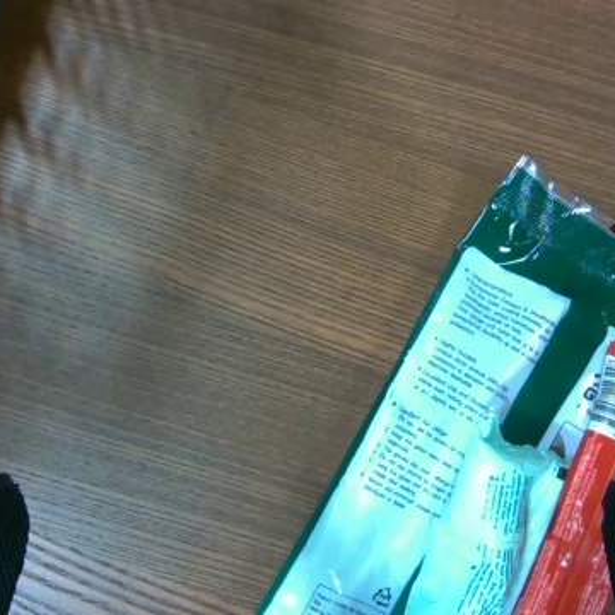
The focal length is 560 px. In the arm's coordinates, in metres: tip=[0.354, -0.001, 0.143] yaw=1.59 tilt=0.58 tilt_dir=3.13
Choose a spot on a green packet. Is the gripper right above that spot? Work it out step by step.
Green packet: pixel (559, 287)
Going straight down, the gripper lands at: (308, 428)
Offset right in the image ~ 0.110 m
Offset up in the image ~ 0.063 m
Image right, in the arm's axes = (cos(yaw), sin(yaw)) = (cos(1.59), sin(1.59)) = (-0.019, 1.000)
Image up, in the arm's axes = (-sin(yaw), cos(yaw)) = (-1.000, -0.019)
Move = offset right * image right + offset up * image up = 0.110 * (-0.019, 1.000) + 0.063 * (-1.000, -0.019) = (-0.065, 0.109) m
Target = tip + move = (0.354, -0.001) + (-0.065, 0.109) = (0.289, 0.108) m
Distance to move = sqrt((-0.065)**2 + 0.109**2) = 0.127 m
Lined up (within 0.02 m)? 0.127 >= 0.02, so no
